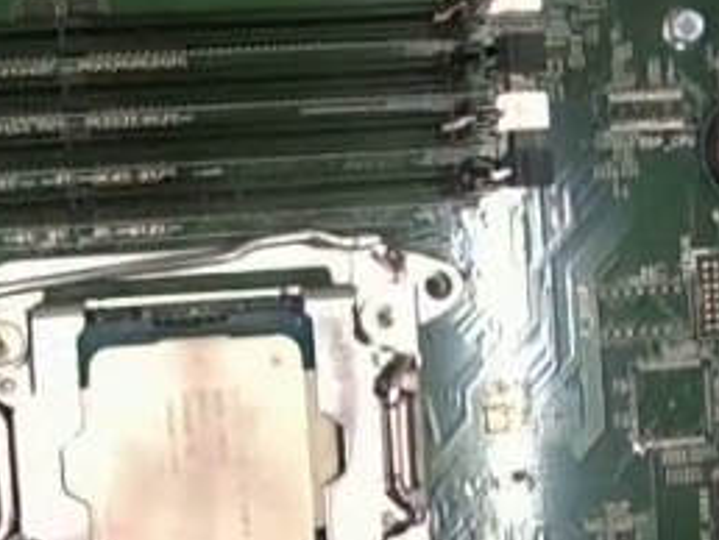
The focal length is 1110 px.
depth from camera for the cpu cover seen at <26, 480>
[centimetres] Digits only.
18.8
the depth at the spot at pixel <489, 176> (centimetres)? Digits only.
20.4
I want to know how far the spot at pixel <667, 160> is from the cpu cover seen at <26, 480>. [centimetres] Digits only.
13.6
